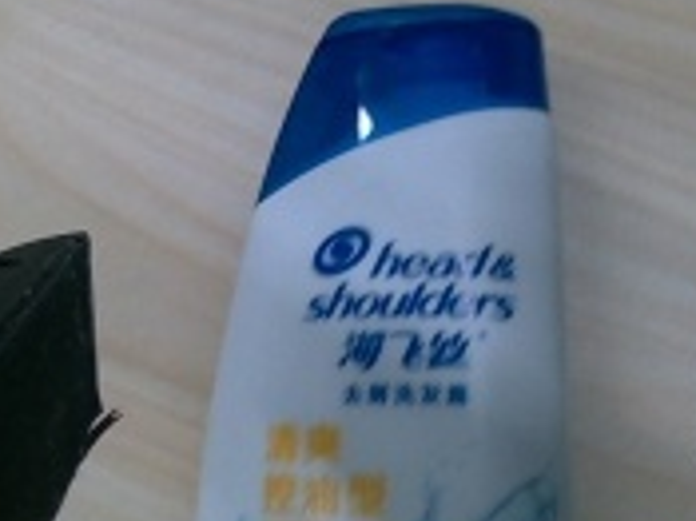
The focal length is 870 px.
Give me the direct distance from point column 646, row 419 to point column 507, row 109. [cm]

Best guess: 6.5 centimeters.

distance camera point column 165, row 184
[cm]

Its depth is about 18.0 centimeters.

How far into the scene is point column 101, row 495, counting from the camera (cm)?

Maybe 16.4 centimeters.

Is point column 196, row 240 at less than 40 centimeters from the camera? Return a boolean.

True

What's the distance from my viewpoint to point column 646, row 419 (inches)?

Depth: 6.5 inches.

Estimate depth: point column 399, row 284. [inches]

I'd say 5.3 inches.

